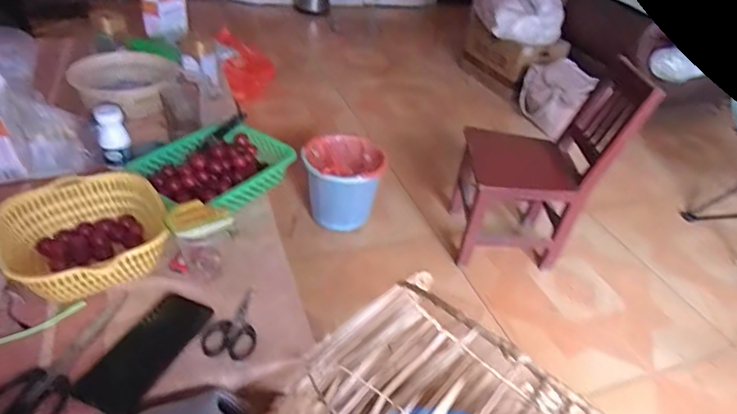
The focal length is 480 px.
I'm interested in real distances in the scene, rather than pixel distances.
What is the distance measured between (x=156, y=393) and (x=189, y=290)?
0.149 metres

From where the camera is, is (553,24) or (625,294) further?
(553,24)

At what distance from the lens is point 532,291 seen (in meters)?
1.344

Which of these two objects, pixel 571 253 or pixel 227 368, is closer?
pixel 227 368

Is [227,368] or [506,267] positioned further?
[506,267]

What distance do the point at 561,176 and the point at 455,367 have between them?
744mm

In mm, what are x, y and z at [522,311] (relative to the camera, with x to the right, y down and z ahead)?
(425, 288, 1311)

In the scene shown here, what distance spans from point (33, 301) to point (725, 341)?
1.540 meters

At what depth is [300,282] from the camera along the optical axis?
1222 millimetres

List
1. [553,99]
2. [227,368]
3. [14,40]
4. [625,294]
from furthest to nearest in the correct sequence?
[553,99]
[625,294]
[14,40]
[227,368]

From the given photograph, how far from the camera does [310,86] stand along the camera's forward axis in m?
2.054

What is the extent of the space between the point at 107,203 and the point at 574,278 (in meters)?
1.199

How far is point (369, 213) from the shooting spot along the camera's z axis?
1.475 metres

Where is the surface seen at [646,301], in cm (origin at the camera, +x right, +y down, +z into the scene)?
(78.4, 26.7, 134.2)

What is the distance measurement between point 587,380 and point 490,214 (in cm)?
50.6

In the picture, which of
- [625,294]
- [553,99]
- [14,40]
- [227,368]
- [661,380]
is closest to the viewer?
[227,368]

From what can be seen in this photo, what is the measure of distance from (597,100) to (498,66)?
1068 mm

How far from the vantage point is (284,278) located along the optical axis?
692 millimetres

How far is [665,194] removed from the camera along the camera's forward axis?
1828mm

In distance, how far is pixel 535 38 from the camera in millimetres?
2139

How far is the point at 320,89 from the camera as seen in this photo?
2035mm

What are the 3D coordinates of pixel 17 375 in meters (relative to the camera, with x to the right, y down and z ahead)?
(-0.389, 0.187, 0.528)

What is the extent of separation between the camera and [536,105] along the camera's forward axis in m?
2.033
